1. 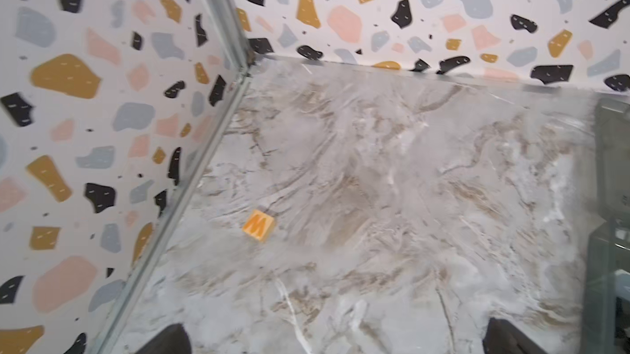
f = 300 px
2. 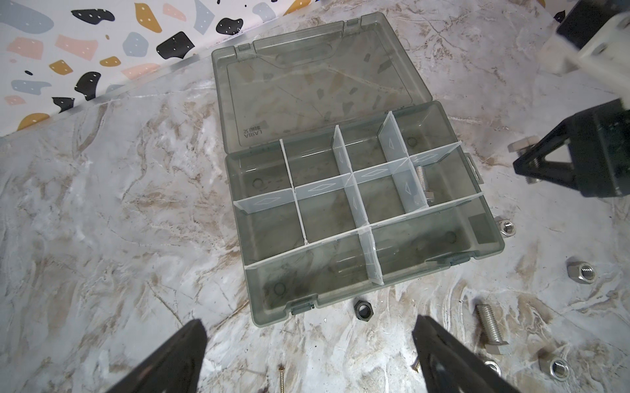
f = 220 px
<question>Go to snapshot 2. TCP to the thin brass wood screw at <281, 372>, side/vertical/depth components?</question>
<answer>1.3 inches left, 7.9 inches down, 3.8 inches forward</answer>
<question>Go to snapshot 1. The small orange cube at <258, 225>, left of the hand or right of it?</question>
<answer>left</answer>
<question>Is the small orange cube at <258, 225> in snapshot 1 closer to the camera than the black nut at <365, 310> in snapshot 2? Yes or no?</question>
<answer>no</answer>
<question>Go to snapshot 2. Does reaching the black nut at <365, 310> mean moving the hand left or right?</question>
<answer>right</answer>
